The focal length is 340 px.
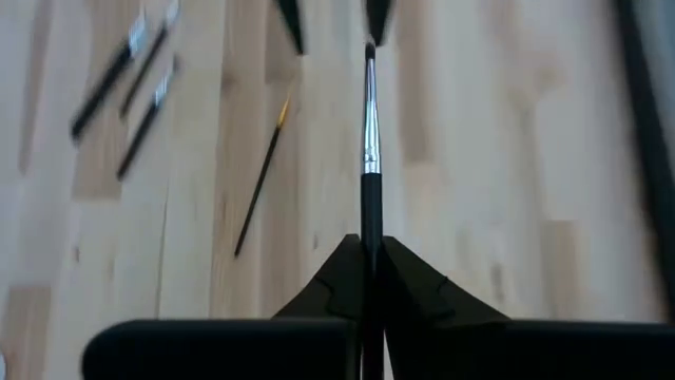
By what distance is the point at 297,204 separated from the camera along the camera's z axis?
1.041 feet

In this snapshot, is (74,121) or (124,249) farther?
(74,121)

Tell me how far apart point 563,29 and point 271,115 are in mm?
315

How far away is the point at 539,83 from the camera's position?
342mm

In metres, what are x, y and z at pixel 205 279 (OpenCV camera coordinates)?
(-0.118, 0.078, 0.304)

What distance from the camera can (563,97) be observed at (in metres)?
0.339

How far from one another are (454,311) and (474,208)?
278 millimetres

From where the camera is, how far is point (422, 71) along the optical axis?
1.127 feet

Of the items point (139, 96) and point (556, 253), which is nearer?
point (556, 253)

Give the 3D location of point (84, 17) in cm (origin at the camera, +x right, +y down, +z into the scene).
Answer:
(-26.2, -18.0, 35.2)

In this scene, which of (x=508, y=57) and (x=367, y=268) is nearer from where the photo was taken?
(x=367, y=268)

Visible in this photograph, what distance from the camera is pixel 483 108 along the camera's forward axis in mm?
337

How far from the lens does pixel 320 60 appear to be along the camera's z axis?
1.132 ft

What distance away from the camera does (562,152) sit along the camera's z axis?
0.328 meters

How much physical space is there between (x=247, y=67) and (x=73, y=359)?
0.305 metres

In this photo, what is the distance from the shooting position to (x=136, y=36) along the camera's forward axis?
0.348 m

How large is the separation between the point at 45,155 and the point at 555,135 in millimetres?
491

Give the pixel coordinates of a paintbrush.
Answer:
(369, 158)
